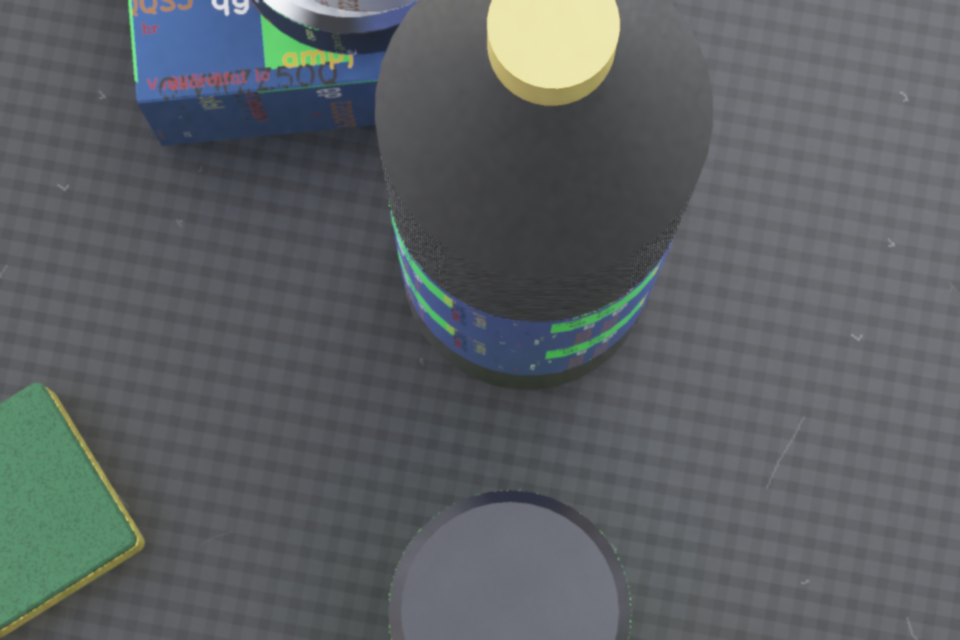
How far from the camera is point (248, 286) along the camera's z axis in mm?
840

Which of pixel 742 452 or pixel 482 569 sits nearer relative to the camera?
pixel 482 569

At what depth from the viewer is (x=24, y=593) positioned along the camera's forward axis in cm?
79.8

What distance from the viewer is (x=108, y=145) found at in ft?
2.783

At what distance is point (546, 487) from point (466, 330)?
11.6 cm

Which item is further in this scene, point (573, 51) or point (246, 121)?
point (246, 121)

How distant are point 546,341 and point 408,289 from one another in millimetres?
78

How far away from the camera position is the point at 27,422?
31.79 inches

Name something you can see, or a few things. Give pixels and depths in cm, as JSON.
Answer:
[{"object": "bottle", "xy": [538, 174], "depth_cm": 57.3}]

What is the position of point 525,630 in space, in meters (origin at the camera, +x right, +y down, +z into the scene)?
(0.014, 0.094, 0.712)

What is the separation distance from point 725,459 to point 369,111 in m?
0.175

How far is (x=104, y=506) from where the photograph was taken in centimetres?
80.3

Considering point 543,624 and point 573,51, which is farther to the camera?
point 543,624

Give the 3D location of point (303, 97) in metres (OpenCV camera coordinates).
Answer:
(-0.060, -0.076, 0.800)

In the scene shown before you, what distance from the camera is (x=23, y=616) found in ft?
2.641

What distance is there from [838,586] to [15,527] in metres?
0.285

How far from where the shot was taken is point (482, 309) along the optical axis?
67.8 cm

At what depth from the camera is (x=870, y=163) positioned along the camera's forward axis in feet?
2.779
